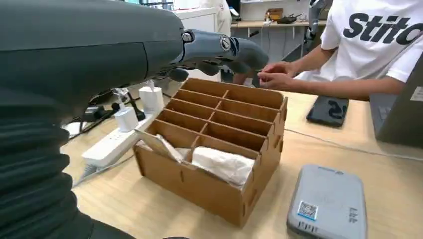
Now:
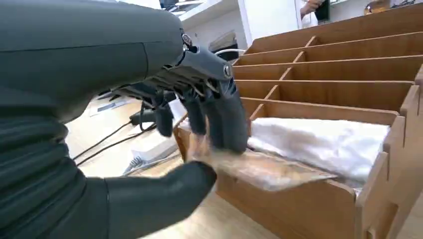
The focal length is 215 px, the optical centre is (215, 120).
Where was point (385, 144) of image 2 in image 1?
[253, 168]
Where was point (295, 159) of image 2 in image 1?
[217, 174]
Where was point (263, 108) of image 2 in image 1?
[198, 139]
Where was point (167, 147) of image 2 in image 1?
[117, 154]
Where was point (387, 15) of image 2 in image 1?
[263, 92]
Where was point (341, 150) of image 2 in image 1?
[237, 171]
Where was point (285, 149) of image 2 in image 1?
[212, 168]
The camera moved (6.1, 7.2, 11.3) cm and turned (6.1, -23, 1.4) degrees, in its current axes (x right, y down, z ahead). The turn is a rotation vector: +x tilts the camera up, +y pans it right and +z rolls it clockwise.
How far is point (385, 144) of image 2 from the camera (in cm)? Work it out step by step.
Match in image 1: (253, 168)
Lens distortion: small
Without the rotation = (253, 168) rotated by (-6.1, 23, -1.4) degrees = (360, 202)
Shift in y = 202 - 144 = 58 px
Pixels from centre = 202 - 120 = 82 px
Depth = (focal length × move down - pixels from centre × move ahead) / shift = (215 × 7.2 - 82 × 11.3) / 58 = (1548 - 926.6) / 58 = 621.4 / 58 = 10.7 cm
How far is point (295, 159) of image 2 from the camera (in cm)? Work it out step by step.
Match in image 1: (217, 174)
Lens distortion: small
Without the rotation = (217, 174) rotated by (-6.1, 23, -1.4) degrees = (312, 205)
Shift in y = 205 - 159 = 46 px
Pixels from centre = 205 - 120 = 85 px
Depth = (focal length × move down - pixels from centre × move ahead) / shift = (215 × 7.2 - 85 × 11.3) / 46 = (1548 - 960.5) / 46 = 587.5 / 46 = 12.8 cm
